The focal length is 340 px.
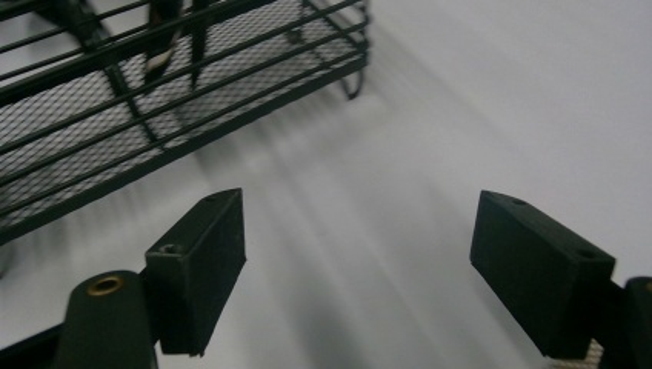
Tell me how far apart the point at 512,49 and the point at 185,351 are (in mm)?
226

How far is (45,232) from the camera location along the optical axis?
15.9 centimetres

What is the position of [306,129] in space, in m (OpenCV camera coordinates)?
(-0.010, -0.029, 0.180)

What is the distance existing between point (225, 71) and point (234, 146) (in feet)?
0.189

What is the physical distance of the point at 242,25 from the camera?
227 millimetres

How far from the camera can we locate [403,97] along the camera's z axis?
0.187 metres

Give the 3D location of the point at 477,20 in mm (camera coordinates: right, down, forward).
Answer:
(99, -106, 216)

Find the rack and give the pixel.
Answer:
(156, 100)

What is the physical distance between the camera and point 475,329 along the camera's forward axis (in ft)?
0.412

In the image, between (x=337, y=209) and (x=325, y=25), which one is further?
(x=325, y=25)

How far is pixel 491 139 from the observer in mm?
169

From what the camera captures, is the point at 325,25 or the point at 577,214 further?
the point at 325,25

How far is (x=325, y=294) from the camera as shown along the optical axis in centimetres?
13.6

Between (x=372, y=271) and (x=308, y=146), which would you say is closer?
(x=372, y=271)

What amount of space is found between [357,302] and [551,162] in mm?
115

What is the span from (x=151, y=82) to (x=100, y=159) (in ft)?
0.193

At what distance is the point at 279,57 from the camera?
0.173 metres

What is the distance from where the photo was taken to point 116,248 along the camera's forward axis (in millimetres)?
152
